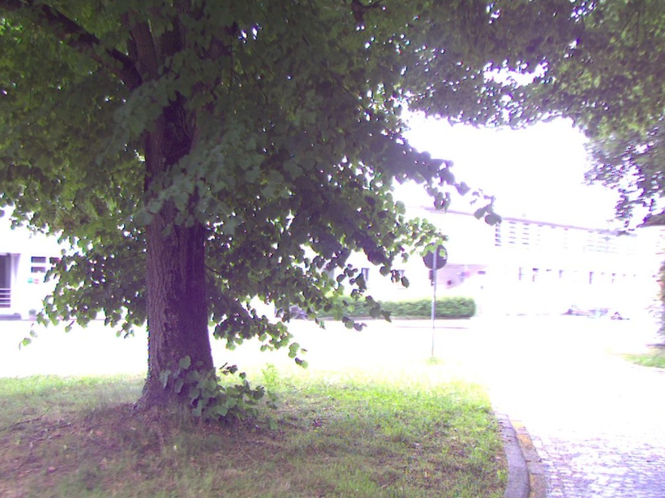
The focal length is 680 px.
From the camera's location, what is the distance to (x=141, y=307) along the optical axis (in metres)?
7.21

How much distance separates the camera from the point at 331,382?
10388mm

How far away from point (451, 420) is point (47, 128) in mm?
5404

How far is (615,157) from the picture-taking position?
19.9m

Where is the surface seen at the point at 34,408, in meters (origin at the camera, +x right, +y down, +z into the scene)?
(-3.43, 1.75, 7.38)

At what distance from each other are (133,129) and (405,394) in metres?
6.43

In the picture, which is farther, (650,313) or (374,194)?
(650,313)

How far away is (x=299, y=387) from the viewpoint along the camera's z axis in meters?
9.78

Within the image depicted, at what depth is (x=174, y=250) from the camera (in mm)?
6490

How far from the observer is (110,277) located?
6.99 meters

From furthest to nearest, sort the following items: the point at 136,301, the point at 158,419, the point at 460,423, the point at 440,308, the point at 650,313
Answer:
1. the point at 440,308
2. the point at 650,313
3. the point at 460,423
4. the point at 136,301
5. the point at 158,419

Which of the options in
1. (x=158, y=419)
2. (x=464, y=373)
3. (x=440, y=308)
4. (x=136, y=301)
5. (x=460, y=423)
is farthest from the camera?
(x=440, y=308)

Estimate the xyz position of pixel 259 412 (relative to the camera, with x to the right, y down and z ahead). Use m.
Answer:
(-0.78, 1.67, 7.08)

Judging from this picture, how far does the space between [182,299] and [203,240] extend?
42.2 inches

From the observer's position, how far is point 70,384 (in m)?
8.94

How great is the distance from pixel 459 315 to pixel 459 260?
14519 mm

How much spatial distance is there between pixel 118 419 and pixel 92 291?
7.57 ft

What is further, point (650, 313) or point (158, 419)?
point (650, 313)

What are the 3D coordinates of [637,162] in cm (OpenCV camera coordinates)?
(775, -208, 1860)

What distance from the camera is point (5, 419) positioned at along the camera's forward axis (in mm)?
6617

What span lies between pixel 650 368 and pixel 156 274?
12961 mm

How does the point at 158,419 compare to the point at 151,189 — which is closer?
the point at 151,189

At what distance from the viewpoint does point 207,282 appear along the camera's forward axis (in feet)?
24.2
